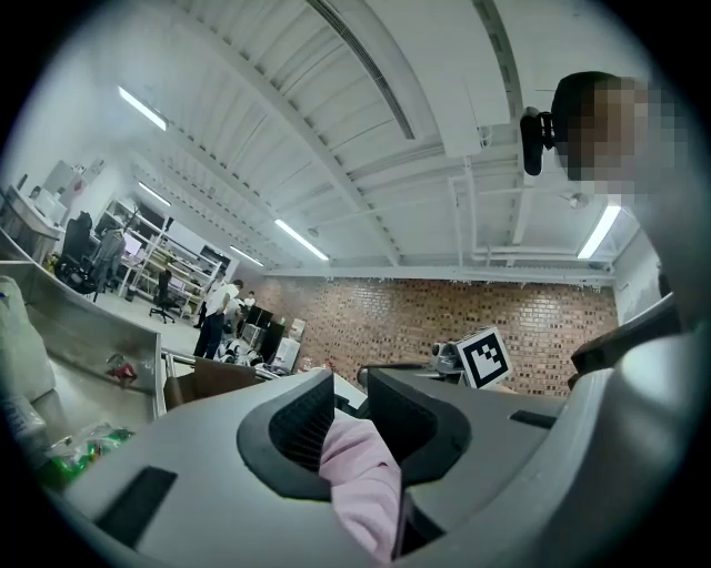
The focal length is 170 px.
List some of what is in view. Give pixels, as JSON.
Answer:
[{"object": "cloth", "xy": [361, 478]}]

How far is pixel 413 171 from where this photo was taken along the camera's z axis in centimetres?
149.5

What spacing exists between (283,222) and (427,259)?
241.0cm

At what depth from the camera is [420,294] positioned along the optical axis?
2485 mm

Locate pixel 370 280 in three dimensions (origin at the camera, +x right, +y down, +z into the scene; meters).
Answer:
(0.292, -0.059, 3.172)

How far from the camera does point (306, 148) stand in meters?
1.34

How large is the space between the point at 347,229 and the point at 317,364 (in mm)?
2512

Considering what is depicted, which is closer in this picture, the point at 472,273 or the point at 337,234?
the point at 472,273

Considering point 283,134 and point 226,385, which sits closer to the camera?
point 226,385

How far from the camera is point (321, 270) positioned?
4.16 meters

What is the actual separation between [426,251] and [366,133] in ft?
6.41

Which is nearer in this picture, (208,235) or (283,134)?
(283,134)

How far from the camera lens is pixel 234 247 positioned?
4218 millimetres

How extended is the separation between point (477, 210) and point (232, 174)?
3579mm

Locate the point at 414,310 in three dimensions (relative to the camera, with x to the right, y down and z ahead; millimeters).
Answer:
(897, 405, 2427)

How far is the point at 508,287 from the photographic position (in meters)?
1.78

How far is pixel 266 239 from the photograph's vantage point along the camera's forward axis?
4105 millimetres

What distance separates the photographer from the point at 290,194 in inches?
92.30
